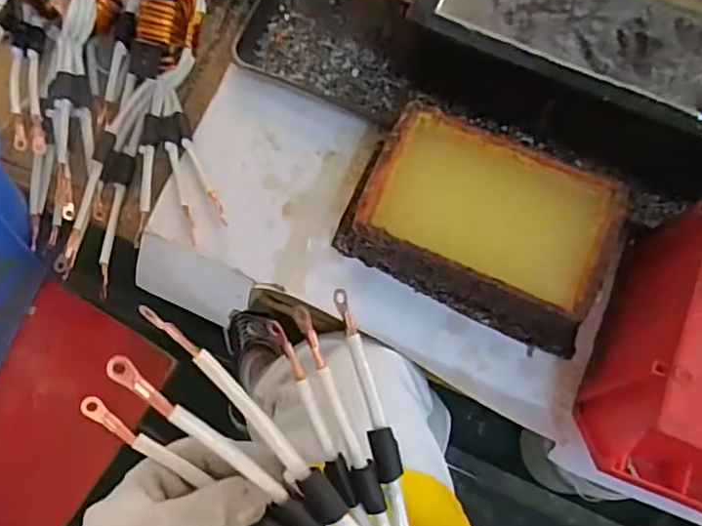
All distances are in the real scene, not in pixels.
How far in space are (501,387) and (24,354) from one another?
1.489 ft

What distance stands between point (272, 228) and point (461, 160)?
0.571 ft

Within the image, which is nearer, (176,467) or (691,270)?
(176,467)

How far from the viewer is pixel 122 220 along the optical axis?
575 mm

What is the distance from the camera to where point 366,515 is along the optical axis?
0.35 metres

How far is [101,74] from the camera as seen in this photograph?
615 millimetres

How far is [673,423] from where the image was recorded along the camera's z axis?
419 millimetres

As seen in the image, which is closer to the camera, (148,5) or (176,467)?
(176,467)

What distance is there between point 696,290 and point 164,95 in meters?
0.48

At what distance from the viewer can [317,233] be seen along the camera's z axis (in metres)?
0.57

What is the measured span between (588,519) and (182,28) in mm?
1091

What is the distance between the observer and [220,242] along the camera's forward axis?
1.802ft

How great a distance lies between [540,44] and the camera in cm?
57.2

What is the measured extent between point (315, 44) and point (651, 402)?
1.478ft

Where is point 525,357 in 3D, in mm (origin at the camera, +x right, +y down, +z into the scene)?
(149, 86, 544)

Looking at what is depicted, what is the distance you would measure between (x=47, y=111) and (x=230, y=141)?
171 millimetres

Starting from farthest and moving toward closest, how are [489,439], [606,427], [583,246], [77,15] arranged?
[489,439] > [77,15] > [583,246] > [606,427]

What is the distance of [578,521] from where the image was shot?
1142 millimetres

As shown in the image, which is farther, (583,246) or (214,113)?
(214,113)

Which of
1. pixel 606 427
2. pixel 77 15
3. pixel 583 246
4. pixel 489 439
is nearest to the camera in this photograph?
pixel 606 427

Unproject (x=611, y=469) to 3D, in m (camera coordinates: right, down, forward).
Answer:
(0.180, 0.147, 0.432)

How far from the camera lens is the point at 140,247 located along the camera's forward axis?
1.810 ft

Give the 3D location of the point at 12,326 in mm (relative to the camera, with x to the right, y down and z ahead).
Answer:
(-332, 61, 555)
